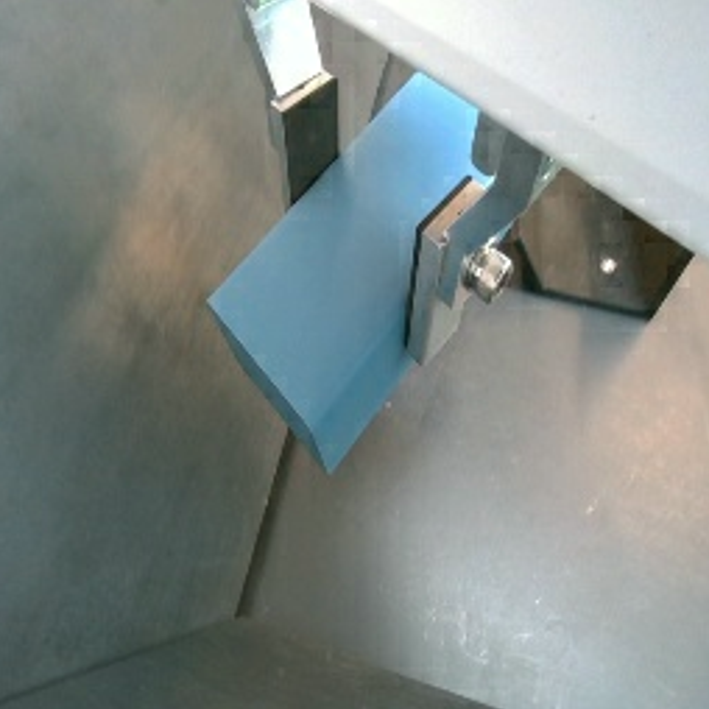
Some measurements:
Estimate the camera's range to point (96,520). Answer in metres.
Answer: 0.172 metres
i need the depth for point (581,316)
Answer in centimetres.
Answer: 30.6 centimetres
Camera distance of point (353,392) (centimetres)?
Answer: 11.9 centimetres
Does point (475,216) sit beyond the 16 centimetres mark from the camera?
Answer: No
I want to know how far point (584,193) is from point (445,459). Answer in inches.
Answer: 8.7 inches
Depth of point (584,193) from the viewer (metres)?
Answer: 0.356 metres
